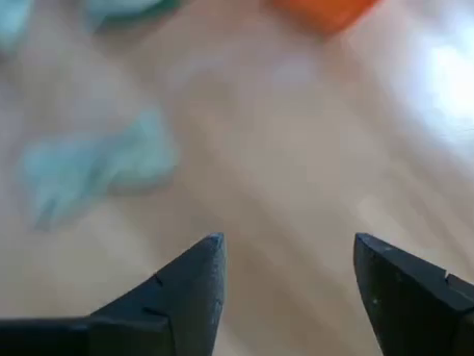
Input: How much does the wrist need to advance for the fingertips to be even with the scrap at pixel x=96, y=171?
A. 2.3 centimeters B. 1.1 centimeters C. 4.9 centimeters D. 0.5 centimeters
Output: C. 4.9 centimeters
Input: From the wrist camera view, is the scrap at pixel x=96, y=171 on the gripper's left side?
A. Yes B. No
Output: A. Yes
